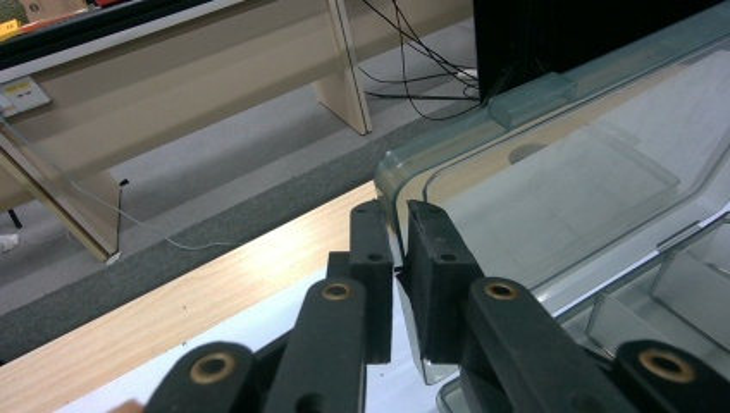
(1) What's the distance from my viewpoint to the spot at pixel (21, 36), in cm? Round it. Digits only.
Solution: 102
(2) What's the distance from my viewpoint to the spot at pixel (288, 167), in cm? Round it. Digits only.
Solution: 173
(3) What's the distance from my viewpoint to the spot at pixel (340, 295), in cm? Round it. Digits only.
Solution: 7
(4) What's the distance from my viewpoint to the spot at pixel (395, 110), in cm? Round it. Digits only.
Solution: 193
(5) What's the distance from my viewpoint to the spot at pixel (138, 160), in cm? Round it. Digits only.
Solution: 212
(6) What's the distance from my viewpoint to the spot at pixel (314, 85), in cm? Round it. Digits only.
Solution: 215
